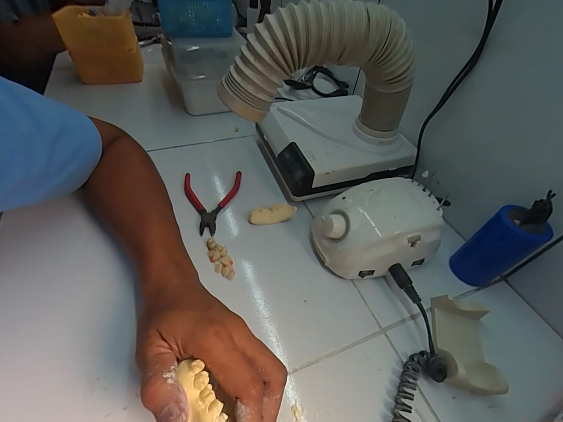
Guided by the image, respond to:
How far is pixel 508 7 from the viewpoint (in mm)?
278

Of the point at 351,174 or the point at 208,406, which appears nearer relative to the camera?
the point at 208,406

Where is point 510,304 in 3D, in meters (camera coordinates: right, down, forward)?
(0.280, 0.114, 0.330)

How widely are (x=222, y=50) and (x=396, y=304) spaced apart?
49.5 centimetres

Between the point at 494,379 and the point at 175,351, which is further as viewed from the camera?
the point at 494,379

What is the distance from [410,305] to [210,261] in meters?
0.25

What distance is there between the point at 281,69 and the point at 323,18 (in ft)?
0.20

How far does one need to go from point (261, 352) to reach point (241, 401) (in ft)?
0.12

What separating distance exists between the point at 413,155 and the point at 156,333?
0.40m

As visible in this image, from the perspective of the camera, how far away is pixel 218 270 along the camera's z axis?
0.33 meters

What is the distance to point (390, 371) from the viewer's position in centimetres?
27.0

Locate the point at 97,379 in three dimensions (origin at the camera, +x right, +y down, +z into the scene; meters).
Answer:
(-0.169, 0.155, 0.244)

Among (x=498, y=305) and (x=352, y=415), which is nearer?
(x=352, y=415)

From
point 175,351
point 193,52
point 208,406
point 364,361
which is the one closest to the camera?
point 208,406

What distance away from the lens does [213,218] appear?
0.37 m

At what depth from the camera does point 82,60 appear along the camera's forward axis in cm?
52.8

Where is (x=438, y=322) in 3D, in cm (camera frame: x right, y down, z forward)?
(18.1, 12.8, 30.9)

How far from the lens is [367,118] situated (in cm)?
38.2

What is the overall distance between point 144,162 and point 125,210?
7.8 cm

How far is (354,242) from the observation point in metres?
0.30

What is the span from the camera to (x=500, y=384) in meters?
0.24

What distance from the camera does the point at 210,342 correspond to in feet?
0.65

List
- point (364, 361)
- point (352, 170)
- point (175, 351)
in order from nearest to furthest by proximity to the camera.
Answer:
1. point (175, 351)
2. point (364, 361)
3. point (352, 170)
